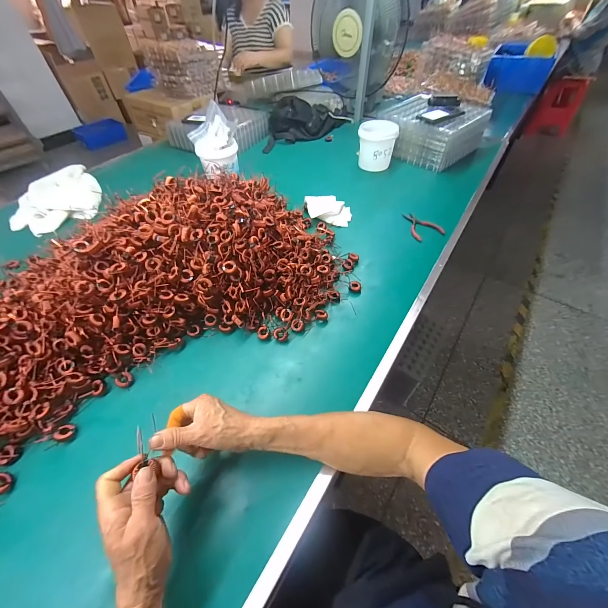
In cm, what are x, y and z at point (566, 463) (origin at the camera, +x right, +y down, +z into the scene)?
(93.4, 56.6, 98.4)

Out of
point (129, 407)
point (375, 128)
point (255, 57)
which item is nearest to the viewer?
point (129, 407)

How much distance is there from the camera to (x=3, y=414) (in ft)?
1.333

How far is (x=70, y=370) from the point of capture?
1.500ft

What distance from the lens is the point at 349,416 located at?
37.8 cm

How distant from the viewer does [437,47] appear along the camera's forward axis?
1.256 metres

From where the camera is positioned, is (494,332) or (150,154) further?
(494,332)

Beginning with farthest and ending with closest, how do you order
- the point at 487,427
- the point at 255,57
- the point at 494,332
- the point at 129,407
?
1. the point at 255,57
2. the point at 494,332
3. the point at 487,427
4. the point at 129,407

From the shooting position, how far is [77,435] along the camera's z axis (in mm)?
429

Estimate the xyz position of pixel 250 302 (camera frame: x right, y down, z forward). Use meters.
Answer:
(-0.103, -0.004, 0.527)

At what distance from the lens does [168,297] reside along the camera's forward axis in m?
0.486

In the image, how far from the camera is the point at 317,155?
3.693ft

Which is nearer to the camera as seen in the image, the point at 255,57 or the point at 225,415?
the point at 225,415

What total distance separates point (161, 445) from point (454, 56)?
181.3cm

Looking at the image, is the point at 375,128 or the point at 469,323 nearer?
the point at 375,128

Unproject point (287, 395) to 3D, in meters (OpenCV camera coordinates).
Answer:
(-0.027, 0.155, 0.466)

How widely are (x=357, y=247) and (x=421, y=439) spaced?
481 mm

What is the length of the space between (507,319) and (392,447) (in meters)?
1.371

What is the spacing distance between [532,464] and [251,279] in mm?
1218

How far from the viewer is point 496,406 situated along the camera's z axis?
1.119 meters

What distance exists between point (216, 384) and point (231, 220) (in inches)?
12.00

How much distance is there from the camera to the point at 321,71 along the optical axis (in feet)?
4.496

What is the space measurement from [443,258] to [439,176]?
436mm
